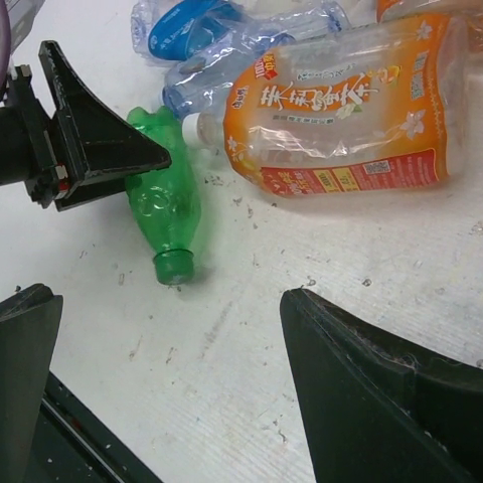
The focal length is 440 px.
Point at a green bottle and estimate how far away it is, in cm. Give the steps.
Pixel: (167, 201)
Edges: (129, 203), (197, 186)
Span in pixels = √((197 - 129)² + (203 - 186)²) = 70 px
Physical span ≈ 5.7 cm
Distance = focal length · physical span / span in pixels = 440 · 5.7 / 70 = 35.8 cm
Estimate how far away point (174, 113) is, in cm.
39.2
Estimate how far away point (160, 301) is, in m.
0.37
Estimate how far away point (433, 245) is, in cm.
27.9
